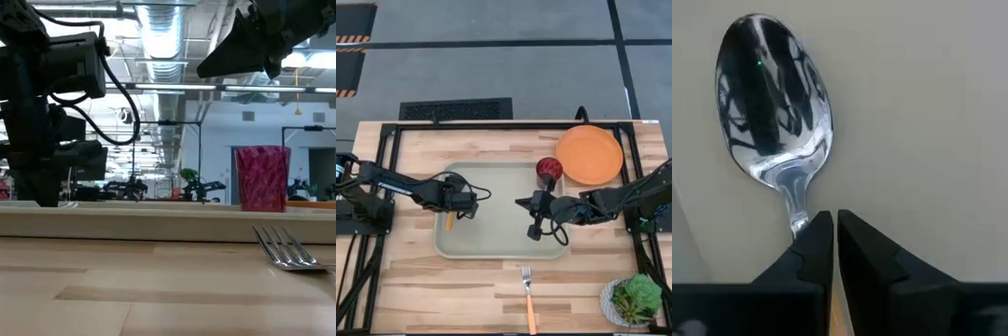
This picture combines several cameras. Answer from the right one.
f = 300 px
depth to the spoon seen at 774,103: 11.5 centimeters
depth to the point at 841,245: 9.3 centimeters
depth to the point at 774,101: 11.5 centimeters
depth to the point at 895,202: 12.5 centimeters
depth to the point at 747,275: 11.9 centimeters
